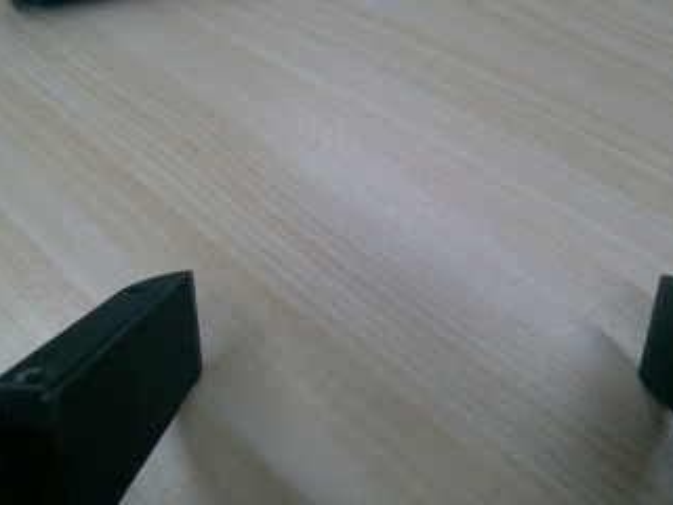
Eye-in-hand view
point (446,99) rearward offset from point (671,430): 4.4 cm
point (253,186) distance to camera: 12.0 cm
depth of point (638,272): 10.1 cm
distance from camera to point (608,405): 8.8 cm
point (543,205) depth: 11.1 cm
